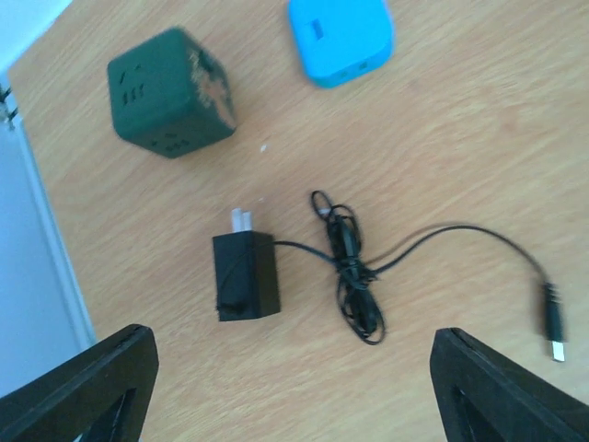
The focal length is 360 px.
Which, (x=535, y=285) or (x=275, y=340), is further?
(x=275, y=340)

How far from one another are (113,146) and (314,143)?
17.1 centimetres

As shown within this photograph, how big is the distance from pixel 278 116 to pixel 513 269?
0.537 ft

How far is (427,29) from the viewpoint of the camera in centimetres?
21.0

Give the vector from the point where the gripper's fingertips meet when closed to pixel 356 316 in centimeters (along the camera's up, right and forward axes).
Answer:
(-1.9, 3.5, 9.9)

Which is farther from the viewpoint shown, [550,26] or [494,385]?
[550,26]

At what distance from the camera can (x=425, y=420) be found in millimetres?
185

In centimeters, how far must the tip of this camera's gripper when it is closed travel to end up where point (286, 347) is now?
13.0

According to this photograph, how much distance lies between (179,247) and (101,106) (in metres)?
0.149

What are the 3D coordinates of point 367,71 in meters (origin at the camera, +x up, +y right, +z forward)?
(0.090, 0.046, 0.219)

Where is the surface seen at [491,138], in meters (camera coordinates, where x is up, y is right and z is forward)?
(0.042, 0.107, 0.191)

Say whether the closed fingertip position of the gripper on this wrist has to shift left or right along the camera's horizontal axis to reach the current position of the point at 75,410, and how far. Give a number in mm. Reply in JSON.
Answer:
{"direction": "left", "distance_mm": 41}

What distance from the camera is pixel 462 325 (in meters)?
0.185

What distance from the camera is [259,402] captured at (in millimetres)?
219

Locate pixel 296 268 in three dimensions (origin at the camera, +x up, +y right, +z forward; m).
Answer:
(-0.031, 0.003, 0.221)

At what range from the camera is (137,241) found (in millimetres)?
269

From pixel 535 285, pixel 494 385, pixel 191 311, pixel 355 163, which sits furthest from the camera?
pixel 191 311

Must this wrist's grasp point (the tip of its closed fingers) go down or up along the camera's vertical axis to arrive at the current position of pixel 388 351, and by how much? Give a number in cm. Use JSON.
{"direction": "down", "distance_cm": 3.9}

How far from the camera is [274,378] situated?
0.217 m

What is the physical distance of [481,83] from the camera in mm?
196

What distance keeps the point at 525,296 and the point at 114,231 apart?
0.900 ft

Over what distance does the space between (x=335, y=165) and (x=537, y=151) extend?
0.348 ft

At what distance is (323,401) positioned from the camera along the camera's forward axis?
0.205 metres

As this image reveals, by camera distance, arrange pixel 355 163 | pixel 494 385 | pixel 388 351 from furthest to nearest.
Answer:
pixel 355 163, pixel 388 351, pixel 494 385

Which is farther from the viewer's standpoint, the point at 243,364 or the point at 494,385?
the point at 243,364

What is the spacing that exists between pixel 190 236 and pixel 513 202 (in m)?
0.198

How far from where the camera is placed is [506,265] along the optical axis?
18.1cm
